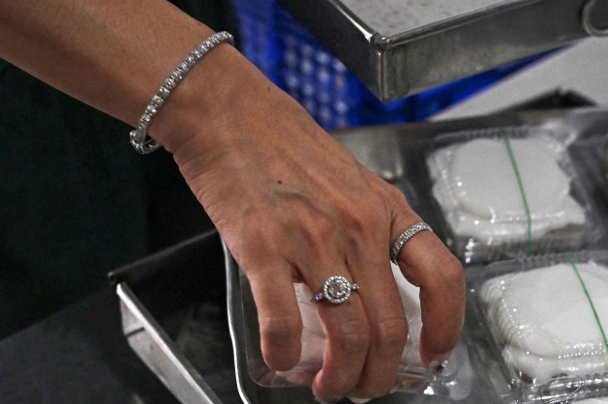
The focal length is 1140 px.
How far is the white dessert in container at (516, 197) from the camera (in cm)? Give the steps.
Endpoints: (431, 194), (565, 158)
True span ≈ 14.2 cm
Span in pixels = √((565 - 431)² + (194 - 158)²) = 139 px
Distance = focal length × true span / span in pixels = 1140 × 14.2 / 139 = 116.5 cm
